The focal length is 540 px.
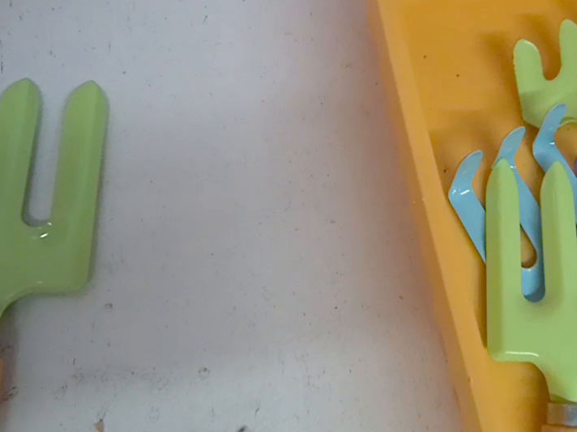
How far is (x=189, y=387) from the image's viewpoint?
0.230 m

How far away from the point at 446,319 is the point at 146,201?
13.8cm

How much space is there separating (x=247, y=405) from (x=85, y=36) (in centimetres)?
17.2

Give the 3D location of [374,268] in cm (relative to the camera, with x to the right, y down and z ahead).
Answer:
(4.0, 2.2, 24.4)

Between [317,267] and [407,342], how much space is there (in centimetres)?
5.0

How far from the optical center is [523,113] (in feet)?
0.855

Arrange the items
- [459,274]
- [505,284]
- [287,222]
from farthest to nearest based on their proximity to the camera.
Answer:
[287,222] → [505,284] → [459,274]

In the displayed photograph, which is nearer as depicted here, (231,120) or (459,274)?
(459,274)

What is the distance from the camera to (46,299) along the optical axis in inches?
9.36

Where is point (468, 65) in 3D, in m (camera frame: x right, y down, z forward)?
(0.096, -0.075, 0.272)

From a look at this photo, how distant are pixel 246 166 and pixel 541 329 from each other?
5.78 inches

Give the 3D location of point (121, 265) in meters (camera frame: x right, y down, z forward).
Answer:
(-0.065, 0.018, 0.242)

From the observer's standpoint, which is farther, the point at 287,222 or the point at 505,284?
the point at 287,222

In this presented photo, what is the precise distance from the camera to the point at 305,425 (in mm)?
227

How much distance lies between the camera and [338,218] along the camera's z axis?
0.820 ft

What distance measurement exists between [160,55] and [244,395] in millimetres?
150

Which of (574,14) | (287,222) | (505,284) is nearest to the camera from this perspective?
(505,284)

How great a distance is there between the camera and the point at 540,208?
23.9cm

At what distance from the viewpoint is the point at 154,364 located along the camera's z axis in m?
0.232

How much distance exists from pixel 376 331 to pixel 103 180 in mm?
132

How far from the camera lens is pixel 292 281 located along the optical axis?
242 millimetres

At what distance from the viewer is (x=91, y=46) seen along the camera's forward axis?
0.268m

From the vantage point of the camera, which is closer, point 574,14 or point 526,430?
point 526,430
